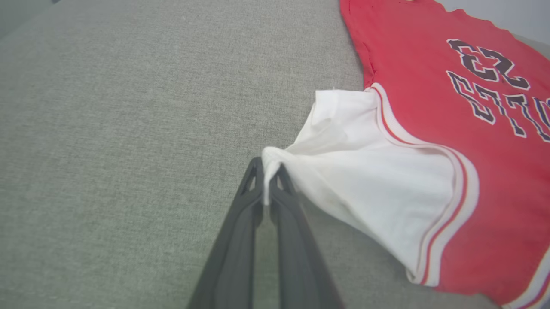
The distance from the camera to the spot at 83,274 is 0.110m.
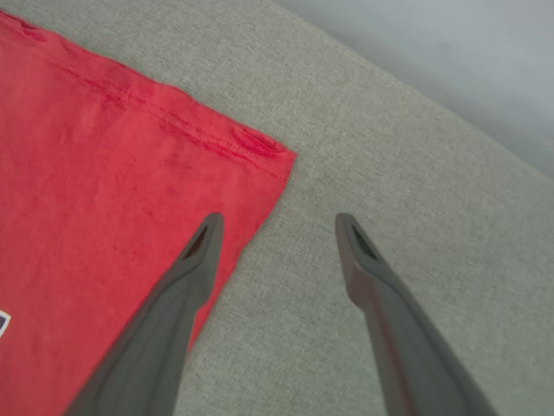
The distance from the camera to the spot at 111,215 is 0.154m.
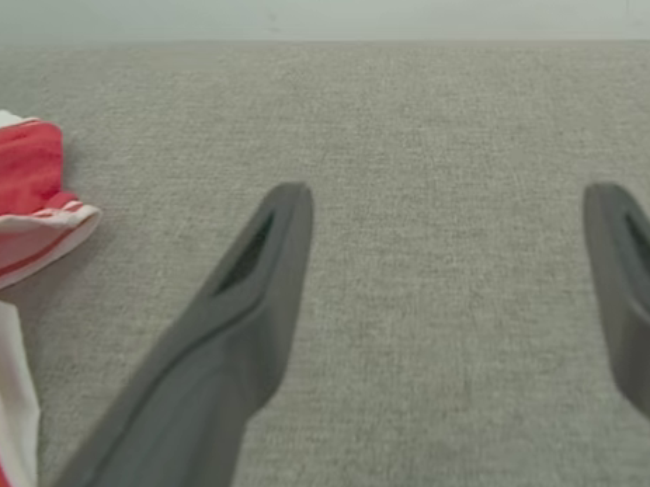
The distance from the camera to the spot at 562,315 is 0.195m.
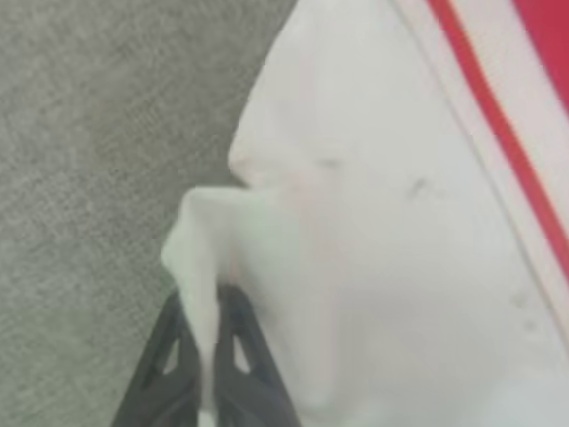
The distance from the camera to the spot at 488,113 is 0.118m.
